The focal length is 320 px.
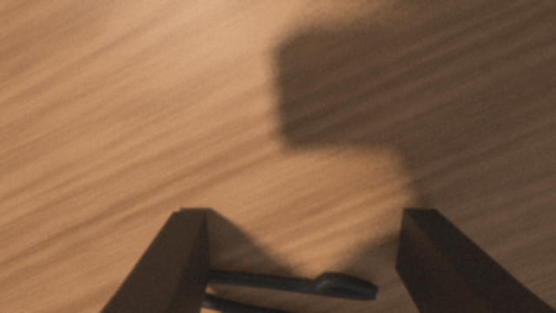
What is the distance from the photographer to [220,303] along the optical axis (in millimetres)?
98

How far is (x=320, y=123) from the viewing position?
3.27 inches

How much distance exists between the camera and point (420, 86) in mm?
80

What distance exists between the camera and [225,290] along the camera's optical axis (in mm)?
100

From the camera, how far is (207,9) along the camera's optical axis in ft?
0.244

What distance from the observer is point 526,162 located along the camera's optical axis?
8.6 centimetres

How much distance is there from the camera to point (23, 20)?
0.075m

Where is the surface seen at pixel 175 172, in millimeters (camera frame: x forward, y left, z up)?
(87, 29, -4)

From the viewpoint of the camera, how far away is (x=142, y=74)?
0.079 metres

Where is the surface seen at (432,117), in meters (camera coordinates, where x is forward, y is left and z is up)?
(0.083, -0.040, 0.010)

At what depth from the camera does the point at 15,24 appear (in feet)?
0.248

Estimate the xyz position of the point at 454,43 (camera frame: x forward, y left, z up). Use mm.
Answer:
(77, -43, 28)
